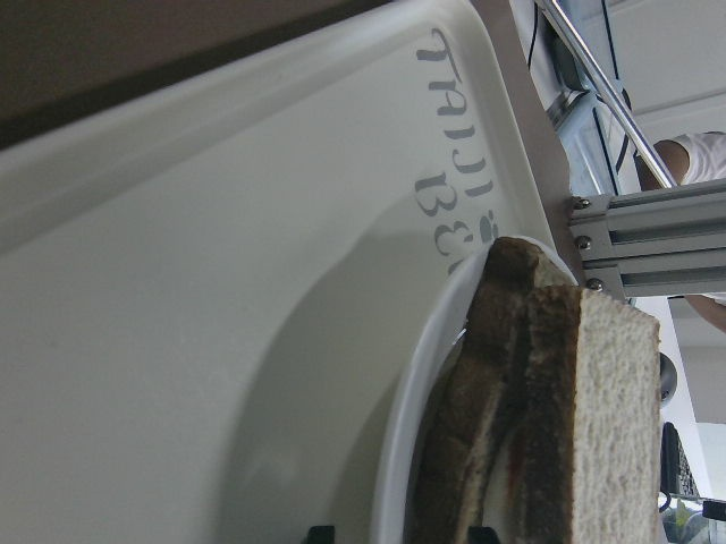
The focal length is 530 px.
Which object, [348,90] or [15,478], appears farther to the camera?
[348,90]

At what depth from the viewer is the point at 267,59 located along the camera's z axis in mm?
150

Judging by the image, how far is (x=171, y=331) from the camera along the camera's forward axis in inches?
4.87

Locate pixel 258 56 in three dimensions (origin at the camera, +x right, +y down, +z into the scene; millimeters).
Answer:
(-30, -62, 148)

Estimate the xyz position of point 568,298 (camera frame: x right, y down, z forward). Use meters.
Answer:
(0.063, 0.007, 0.163)

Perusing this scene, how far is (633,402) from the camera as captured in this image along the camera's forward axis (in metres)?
0.20

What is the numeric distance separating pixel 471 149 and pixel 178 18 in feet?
0.51

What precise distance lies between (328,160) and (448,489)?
0.11 metres

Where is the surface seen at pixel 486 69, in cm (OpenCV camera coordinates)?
(5.9, -9.9, 25.4)

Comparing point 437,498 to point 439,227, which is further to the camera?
point 439,227

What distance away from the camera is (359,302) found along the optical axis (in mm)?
179

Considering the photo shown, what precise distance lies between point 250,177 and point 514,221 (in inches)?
6.91

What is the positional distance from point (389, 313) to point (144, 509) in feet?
0.34

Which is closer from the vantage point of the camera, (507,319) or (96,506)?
(96,506)

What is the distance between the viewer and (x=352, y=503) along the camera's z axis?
166 mm

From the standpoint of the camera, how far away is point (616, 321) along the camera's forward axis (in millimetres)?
189

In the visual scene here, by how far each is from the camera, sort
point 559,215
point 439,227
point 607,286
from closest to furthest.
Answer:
point 439,227 → point 559,215 → point 607,286

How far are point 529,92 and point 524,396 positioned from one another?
0.710 feet

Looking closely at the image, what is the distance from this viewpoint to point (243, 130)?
14.7 centimetres

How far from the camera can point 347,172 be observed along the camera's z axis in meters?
0.18

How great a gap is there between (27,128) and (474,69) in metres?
0.20

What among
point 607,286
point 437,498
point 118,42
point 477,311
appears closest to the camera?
point 118,42

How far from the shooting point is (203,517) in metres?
0.12
